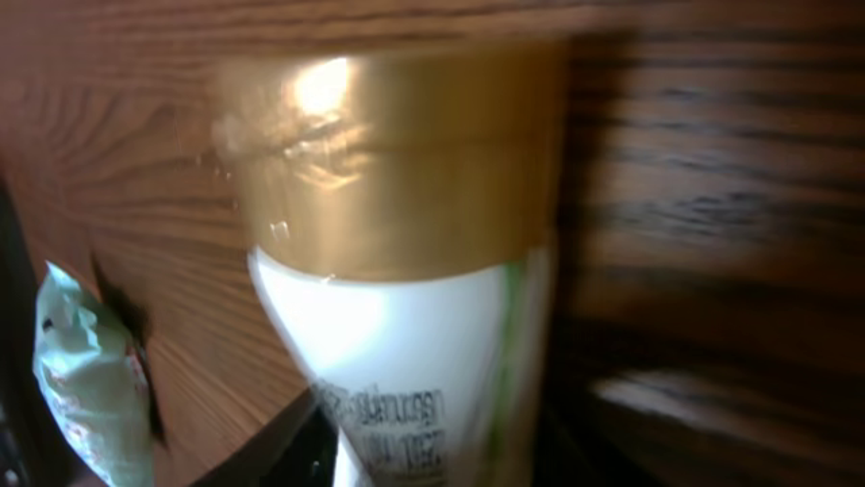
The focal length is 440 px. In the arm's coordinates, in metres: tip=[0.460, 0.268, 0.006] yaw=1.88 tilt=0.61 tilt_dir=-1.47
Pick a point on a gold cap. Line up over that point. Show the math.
Gold cap: pixel (392, 161)
Spot straight below the gripper: (427, 402)
Gap right in the picture ≈ 0.003 m
Gap up in the picture ≈ 0.053 m
Picture right, in the arm's axes = (cos(yaw), sin(yaw)) = (cos(1.88), sin(1.88)) = (-0.304, 0.953)
Picture up, in the arm's axes = (-sin(yaw), cos(yaw)) = (-0.953, -0.304)
Move = gap right · picture right + gap up · picture up = 0.003 · (-0.304, 0.953) + 0.053 · (-0.953, -0.304) = (-0.051, -0.013) m
New position = tip + move = (0.460, 0.268) + (-0.051, -0.013) = (0.409, 0.255) m
Distance to move = √((-0.051)² + (-0.013)²) = 0.053 m
Lined up already (within 0.02 m)? 0.053 ≥ 0.02, so no
